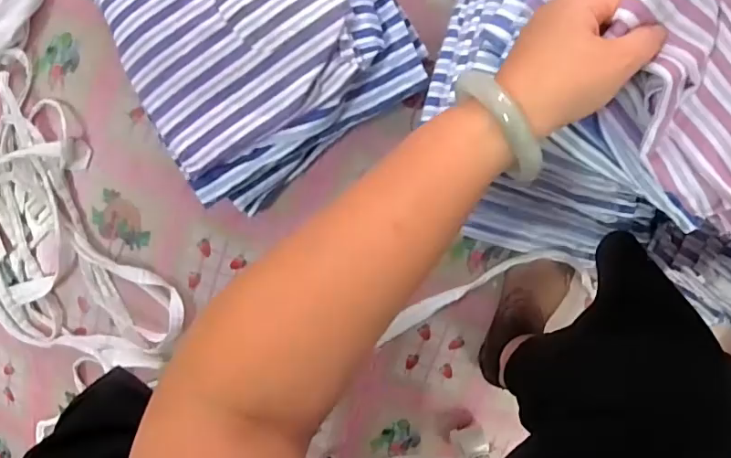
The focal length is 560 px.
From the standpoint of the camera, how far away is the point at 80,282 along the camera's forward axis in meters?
0.664

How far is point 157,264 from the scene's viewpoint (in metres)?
0.664

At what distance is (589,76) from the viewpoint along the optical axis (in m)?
0.264

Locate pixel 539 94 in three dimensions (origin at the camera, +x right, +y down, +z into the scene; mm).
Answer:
(84, -67, 262)

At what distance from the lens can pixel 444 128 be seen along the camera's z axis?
274mm

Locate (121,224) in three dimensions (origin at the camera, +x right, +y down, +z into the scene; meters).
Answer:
(-0.313, -0.004, 0.660)

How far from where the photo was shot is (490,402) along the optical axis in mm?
733

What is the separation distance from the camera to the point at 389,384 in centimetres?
72.5

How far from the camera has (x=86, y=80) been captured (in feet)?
2.019

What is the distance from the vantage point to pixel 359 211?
26.6cm

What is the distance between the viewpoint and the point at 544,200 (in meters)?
0.595
